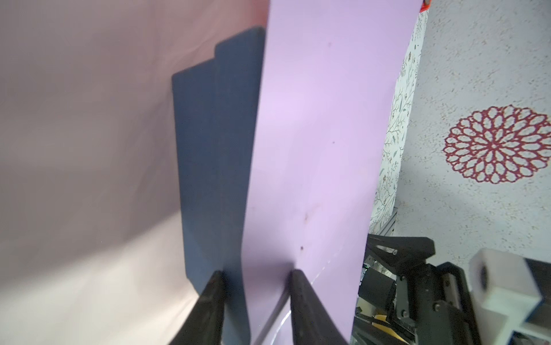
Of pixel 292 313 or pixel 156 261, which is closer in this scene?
pixel 292 313

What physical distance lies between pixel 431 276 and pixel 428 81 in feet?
1.726

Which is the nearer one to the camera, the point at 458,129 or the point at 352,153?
the point at 352,153

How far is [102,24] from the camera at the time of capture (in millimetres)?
86

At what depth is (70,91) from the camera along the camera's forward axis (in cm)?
8.3

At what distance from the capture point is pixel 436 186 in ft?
1.809

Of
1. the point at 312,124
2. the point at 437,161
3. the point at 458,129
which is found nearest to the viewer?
the point at 312,124

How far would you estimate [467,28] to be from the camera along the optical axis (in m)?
0.455

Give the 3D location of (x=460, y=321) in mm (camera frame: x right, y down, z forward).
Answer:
(179, 125, 171)

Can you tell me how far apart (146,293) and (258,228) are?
101mm

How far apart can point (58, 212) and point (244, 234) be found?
3.48 inches

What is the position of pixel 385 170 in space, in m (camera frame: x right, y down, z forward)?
(0.292, 0.000, 0.444)

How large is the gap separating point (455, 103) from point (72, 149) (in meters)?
0.728

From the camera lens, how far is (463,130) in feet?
1.609

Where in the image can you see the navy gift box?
[214,149]

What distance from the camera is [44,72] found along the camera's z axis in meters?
0.077

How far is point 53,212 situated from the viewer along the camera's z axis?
8.7 centimetres

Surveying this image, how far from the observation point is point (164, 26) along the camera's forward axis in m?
0.102
